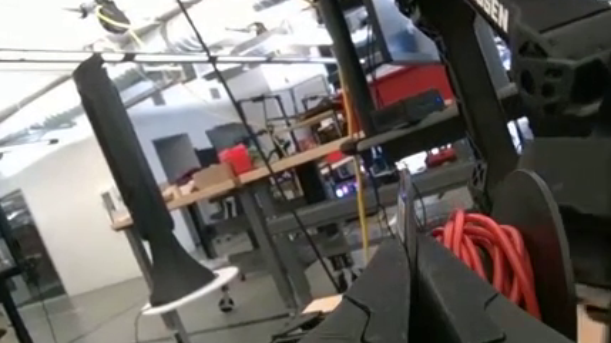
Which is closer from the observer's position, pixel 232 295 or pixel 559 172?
pixel 559 172

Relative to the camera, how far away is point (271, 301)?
3409mm

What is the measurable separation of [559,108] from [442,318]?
0.749 feet

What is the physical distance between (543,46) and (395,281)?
255mm

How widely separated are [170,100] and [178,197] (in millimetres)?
3074

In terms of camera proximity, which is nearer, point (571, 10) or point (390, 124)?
point (571, 10)

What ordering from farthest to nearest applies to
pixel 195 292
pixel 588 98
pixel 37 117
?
pixel 37 117, pixel 195 292, pixel 588 98

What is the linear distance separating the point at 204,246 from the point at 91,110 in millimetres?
1935

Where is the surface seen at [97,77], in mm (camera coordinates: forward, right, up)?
(1844, -766, 351)

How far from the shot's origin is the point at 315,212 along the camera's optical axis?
2.52m

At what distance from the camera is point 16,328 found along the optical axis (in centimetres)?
254.1

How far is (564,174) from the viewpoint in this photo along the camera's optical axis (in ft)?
0.60

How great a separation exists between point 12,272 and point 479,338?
108.21 inches

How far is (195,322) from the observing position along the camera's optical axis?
3.62 meters

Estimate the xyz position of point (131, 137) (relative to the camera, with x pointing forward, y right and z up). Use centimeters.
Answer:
(187.9, -65.7, 13.1)

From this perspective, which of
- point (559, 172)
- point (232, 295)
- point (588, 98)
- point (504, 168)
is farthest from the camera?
point (232, 295)

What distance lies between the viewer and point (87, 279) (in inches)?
218.57

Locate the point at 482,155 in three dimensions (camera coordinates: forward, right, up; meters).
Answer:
(0.489, 0.196, 0.017)

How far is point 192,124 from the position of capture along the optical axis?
5.62m

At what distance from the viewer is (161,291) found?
185.1 centimetres

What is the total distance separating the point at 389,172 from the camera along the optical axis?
3.378 ft

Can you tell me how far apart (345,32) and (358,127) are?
0.23 m

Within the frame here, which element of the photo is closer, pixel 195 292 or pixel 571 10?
pixel 571 10
